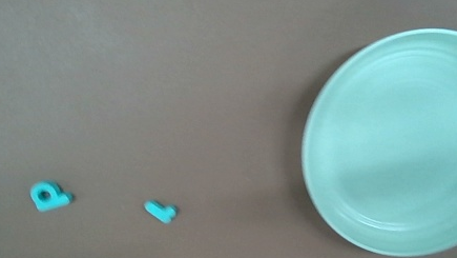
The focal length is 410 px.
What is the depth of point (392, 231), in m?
0.382
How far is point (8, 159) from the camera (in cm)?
36.3
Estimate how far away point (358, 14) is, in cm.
33.5
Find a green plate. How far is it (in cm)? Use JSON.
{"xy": [417, 146], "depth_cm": 36.5}
